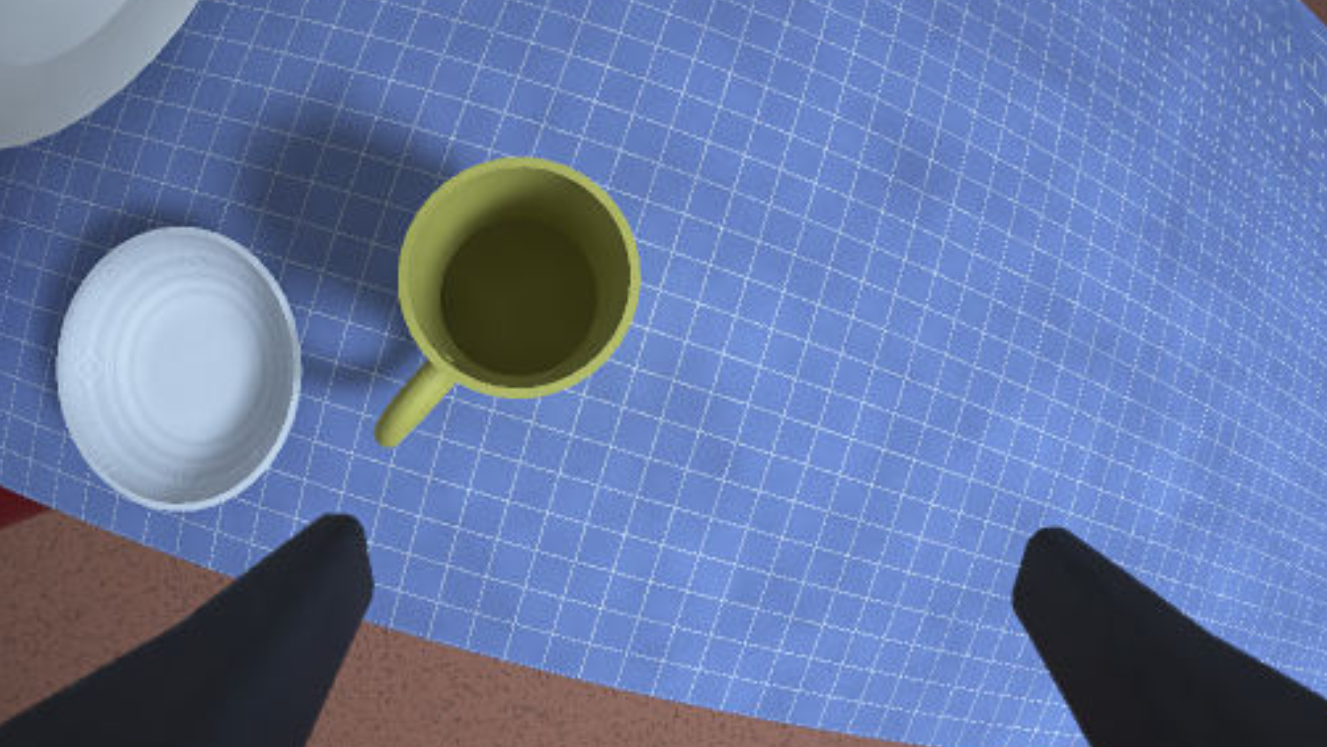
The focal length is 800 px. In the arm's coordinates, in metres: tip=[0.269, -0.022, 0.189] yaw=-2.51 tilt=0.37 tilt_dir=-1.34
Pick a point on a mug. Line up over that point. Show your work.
Mug: pixel (513, 286)
Going straight down, the gripper lands at: (579, 421)
Gap right in the picture ~ -0.029 m
Gap up in the picture ~ 0.055 m
Picture right, in the arm's axes = (cos(yaw), sin(yaw)) = (cos(-2.51), sin(-2.51)) = (-0.807, -0.590)
Picture up, in the arm's axes = (-sin(yaw), cos(yaw)) = (0.590, -0.807)
Move = gap right * picture right + gap up * picture up = -0.029 * (-0.807, -0.590) + 0.055 * (0.590, -0.807) = (0.056, -0.027) m
Target = tip + move = (0.269, -0.022) + (0.056, -0.027) = (0.325, -0.049) m
Distance to move = sqrt(0.056**2 + (-0.027)**2) = 0.062 m
Lined up already (within 0.02 m)? 0.062 >= 0.02, so no
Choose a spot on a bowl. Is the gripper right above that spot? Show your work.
Bowl: pixel (178, 368)
Going straight down, the gripper lands at: (579, 421)
Gap right in the picture ~ -0.175 m
Gap up in the picture ~ 0.020 m
Picture right, in the arm's axes = (cos(yaw), sin(yaw)) = (cos(-2.51), sin(-2.51)) = (-0.807, -0.590)
Picture up, in the arm's axes = (-sin(yaw), cos(yaw)) = (0.590, -0.807)
Move = gap right * picture right + gap up * picture up = -0.175 * (-0.807, -0.590) + 0.020 * (0.590, -0.807) = (0.153, 0.087) m
Target = tip + move = (0.269, -0.022) + (0.153, 0.087) = (0.422, 0.065) m
Distance to move = sqrt(0.153**2 + 0.087**2) = 0.176 m
Lined up (within 0.02 m)? 0.176 >= 0.02, so no
